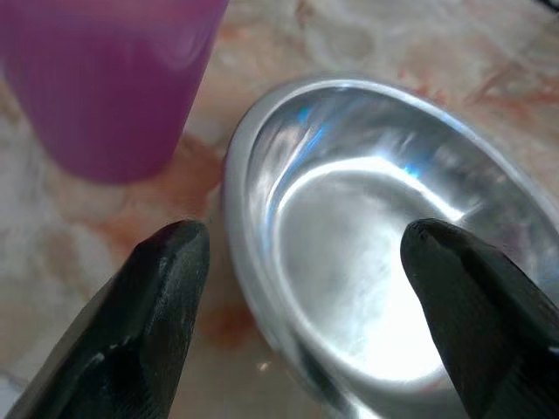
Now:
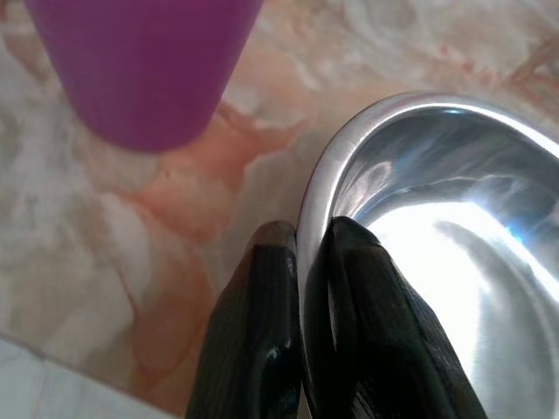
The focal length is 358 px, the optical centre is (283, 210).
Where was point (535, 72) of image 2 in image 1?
[487, 93]
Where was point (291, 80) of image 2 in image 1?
hidden
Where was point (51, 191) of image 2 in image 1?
[22, 224]
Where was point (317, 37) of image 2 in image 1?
[278, 69]
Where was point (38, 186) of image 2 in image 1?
[10, 219]
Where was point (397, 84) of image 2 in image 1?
hidden
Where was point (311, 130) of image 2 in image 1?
hidden
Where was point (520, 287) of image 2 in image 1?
hidden
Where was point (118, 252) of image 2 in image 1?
[85, 278]
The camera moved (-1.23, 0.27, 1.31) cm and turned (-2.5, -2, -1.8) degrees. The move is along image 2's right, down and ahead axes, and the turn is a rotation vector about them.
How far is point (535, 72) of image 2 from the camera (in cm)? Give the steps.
Same point in image 1: (487, 93)
Lens distortion: small
With the camera's turn undone = (487, 93) rotated by (2.5, 2, 1.8) degrees = (511, 80)
Parallax in x = 511 - 535 = -24 px
Pixels from centre = 511 - 283 = 228 px
Depth = (focal length × move right - pixels from centre × move ahead) / parallax = (358 × (-1.23) - 228 × 1.31) / (-24) = (-440.34 - 298.68) / (-24) = -739.02 / (-24) = 30.8 cm
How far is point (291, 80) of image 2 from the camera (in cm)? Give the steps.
Same point in image 1: hidden, so can't triangulate
Depth ≈ 18.5 cm
